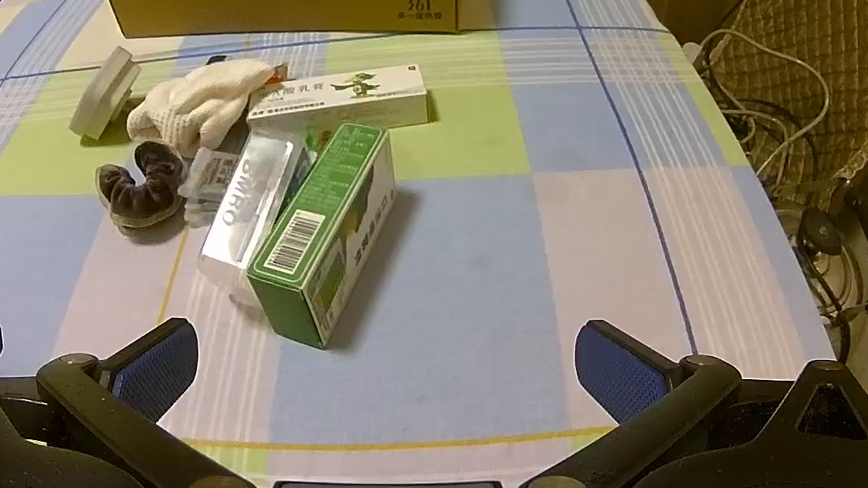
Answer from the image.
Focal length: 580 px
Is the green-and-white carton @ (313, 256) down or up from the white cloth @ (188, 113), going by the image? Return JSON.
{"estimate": "down"}
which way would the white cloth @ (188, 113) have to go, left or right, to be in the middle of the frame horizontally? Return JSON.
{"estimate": "right"}
